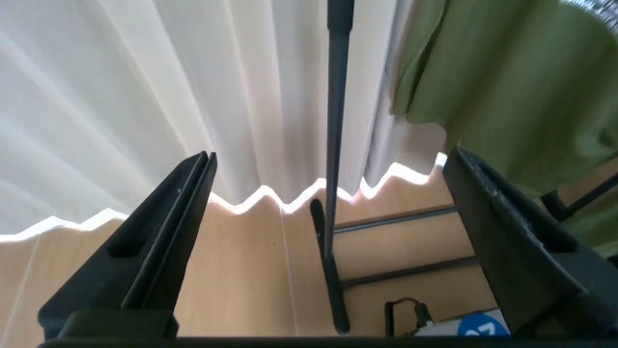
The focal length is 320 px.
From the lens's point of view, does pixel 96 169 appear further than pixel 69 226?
No

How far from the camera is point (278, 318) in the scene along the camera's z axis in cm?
85.6

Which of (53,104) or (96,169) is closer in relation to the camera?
(53,104)

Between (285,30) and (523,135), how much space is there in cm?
42.8

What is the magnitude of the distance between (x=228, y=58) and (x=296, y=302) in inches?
25.59

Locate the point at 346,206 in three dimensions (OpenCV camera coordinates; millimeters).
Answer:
(133, 110, 1019)

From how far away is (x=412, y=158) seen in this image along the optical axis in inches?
39.40

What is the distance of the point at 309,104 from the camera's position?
72.2 cm

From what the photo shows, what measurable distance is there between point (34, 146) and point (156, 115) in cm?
26.8

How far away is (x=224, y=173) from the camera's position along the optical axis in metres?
0.871

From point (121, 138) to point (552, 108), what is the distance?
0.791 m

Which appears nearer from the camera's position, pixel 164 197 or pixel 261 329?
pixel 164 197

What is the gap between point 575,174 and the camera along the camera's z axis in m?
0.489

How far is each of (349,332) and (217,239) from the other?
1.540ft

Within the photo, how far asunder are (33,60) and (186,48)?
24.1cm

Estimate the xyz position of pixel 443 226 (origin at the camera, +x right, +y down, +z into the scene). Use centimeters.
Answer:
(42.2, 16.6, 95.7)

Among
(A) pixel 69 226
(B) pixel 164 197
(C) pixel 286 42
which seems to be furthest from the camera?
(A) pixel 69 226

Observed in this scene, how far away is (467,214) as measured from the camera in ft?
0.464

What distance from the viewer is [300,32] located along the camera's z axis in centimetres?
55.9

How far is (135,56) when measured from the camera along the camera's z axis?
559 mm

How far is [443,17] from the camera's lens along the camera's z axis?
483 millimetres

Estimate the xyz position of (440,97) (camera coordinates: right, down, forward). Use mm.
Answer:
(253, -139, 587)

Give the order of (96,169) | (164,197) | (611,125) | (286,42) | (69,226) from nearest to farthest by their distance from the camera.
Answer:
(164,197), (611,125), (286,42), (96,169), (69,226)
